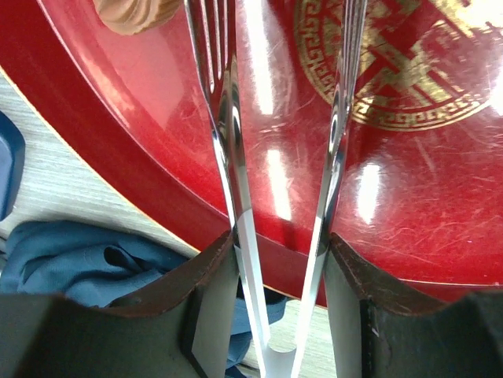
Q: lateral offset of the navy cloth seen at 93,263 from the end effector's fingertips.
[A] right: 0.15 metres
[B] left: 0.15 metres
B
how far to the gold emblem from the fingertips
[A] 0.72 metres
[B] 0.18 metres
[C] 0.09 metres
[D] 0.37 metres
C
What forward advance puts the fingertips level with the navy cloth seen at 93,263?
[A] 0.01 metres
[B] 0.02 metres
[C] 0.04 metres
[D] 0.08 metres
C
